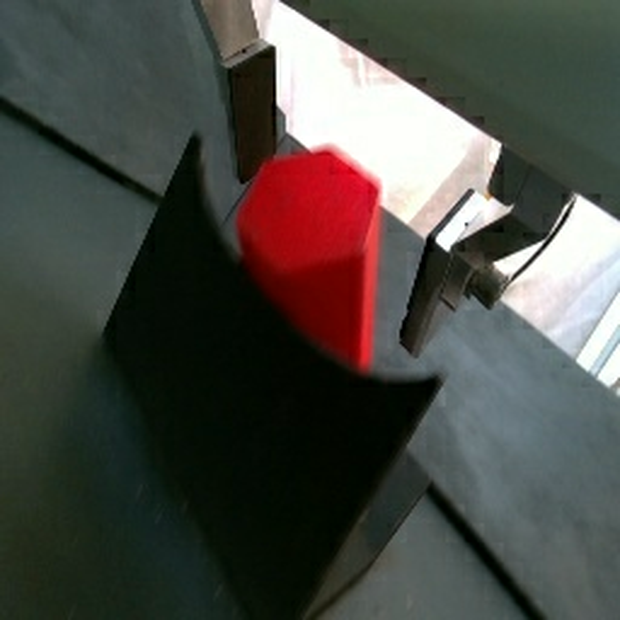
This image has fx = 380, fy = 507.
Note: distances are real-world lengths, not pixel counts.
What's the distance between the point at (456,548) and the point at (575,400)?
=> The segment joining the point at (456,548) and the point at (575,400) has a length of 18.1 centimetres.
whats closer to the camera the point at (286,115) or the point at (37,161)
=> From the camera's viewpoint, the closer of the point at (286,115) and the point at (37,161) is the point at (37,161).
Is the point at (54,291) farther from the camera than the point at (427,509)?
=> Nope
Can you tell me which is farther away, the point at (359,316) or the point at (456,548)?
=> Between the point at (359,316) and the point at (456,548), the more distant from the lens is the point at (456,548).
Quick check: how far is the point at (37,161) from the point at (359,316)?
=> The actual distance between the point at (37,161) and the point at (359,316) is close to 24.7 centimetres.
